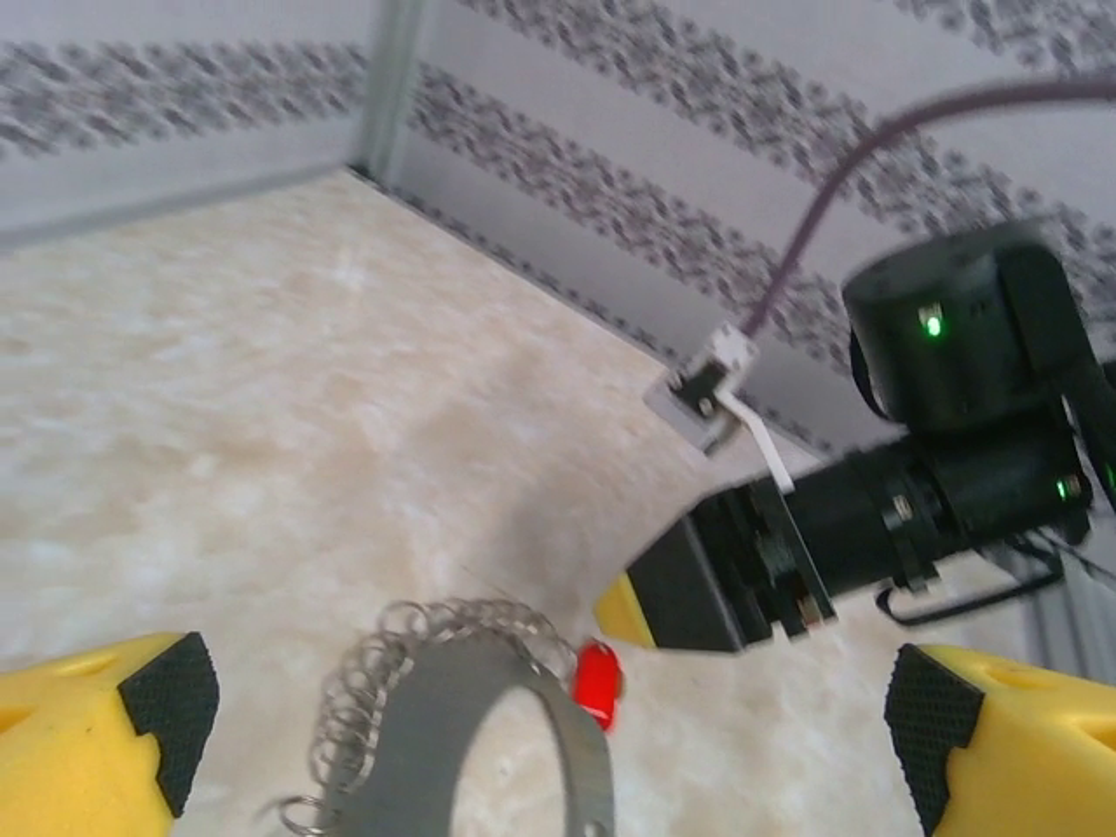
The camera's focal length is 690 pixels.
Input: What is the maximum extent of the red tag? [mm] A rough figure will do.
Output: 35 millimeters
